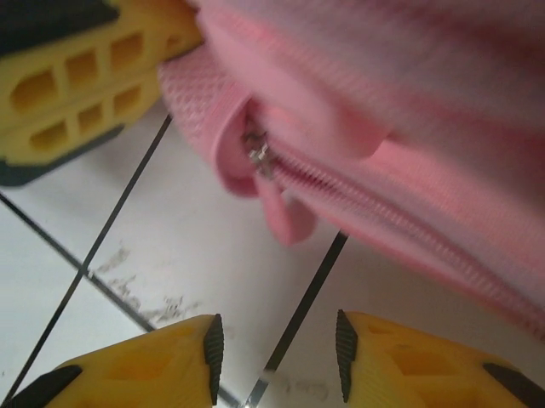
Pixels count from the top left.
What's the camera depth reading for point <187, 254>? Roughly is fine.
138 mm
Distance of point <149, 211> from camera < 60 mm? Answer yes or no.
no
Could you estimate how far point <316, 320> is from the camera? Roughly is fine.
114 mm
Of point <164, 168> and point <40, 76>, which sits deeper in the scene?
point <164, 168>
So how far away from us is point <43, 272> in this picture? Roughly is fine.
167 mm
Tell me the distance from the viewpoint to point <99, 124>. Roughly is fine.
95 mm
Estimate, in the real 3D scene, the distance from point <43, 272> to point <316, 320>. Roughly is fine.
140 mm
